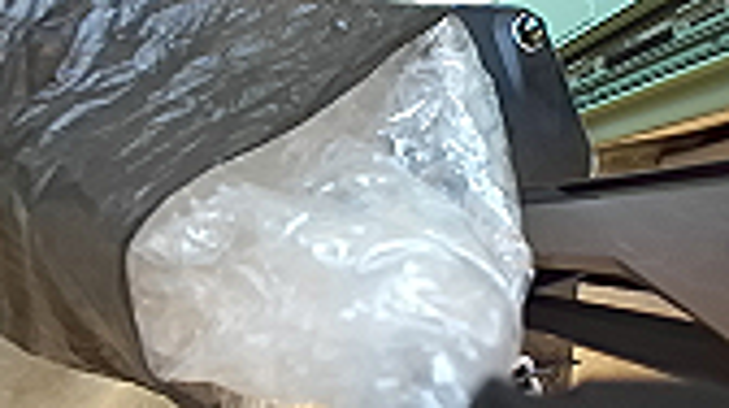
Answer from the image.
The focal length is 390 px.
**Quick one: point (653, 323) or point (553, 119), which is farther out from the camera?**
Point (553, 119).

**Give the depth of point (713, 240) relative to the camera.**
13.5 centimeters.

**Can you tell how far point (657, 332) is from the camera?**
16.7 centimeters.

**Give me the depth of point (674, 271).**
14.6 centimeters.

